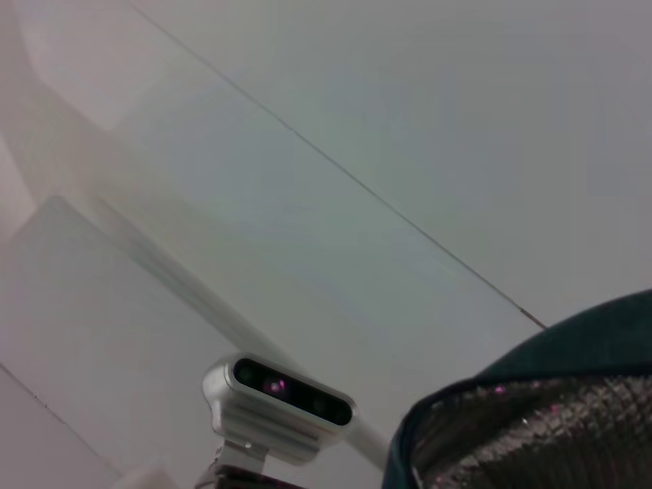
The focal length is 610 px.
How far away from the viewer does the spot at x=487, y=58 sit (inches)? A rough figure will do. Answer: 18 inches
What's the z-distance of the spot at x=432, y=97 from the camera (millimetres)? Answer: 512 millimetres
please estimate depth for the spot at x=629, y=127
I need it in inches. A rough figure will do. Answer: 17 inches
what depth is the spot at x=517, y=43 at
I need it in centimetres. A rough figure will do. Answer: 43 centimetres
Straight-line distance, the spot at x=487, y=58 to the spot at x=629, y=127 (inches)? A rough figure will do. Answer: 4 inches
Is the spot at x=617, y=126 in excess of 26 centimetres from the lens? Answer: Yes
